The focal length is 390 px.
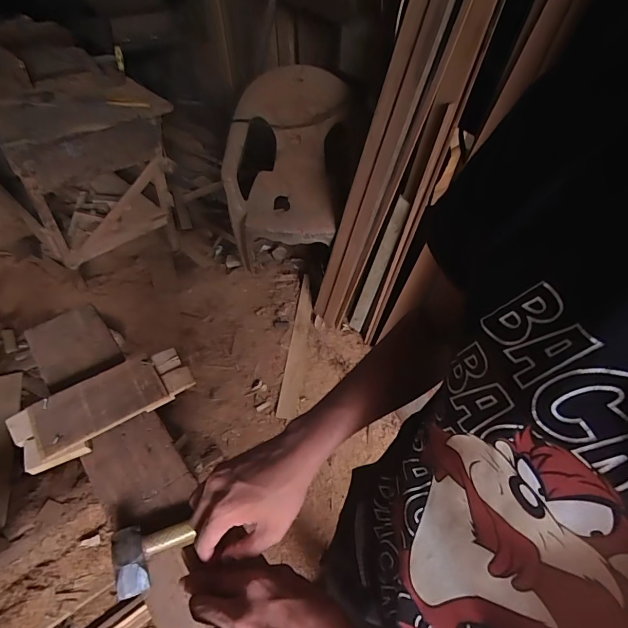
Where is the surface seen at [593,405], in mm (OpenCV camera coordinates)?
(133, 44, 184)

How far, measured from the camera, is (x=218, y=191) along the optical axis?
2030 millimetres

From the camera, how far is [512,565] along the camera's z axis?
0.24m

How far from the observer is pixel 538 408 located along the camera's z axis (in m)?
0.20

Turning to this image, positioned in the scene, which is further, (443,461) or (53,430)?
(53,430)

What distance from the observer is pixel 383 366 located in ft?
1.50

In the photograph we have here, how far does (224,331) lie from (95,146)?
780mm

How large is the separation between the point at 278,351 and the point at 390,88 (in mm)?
1029

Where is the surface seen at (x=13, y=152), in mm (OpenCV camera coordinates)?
(-834, -447, 1104)

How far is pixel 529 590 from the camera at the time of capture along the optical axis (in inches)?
8.95

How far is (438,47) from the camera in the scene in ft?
3.87

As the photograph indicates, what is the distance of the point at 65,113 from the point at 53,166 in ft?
0.56

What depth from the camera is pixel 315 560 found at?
1.21 metres

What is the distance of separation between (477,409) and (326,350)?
1419 millimetres

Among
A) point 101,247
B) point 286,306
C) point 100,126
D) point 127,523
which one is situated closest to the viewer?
point 127,523

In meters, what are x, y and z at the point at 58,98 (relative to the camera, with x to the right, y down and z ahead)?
(-0.722, -0.608, 1.130)

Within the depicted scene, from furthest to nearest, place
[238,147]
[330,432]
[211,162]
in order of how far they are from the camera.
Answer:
[211,162] → [238,147] → [330,432]

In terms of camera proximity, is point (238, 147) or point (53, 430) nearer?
point (53, 430)

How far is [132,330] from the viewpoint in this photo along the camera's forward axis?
1.53 m

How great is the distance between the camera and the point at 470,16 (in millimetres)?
1072

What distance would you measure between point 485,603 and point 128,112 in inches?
55.40

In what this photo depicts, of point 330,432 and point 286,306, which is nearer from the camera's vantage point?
point 330,432

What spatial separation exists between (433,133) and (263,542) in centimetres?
125.7
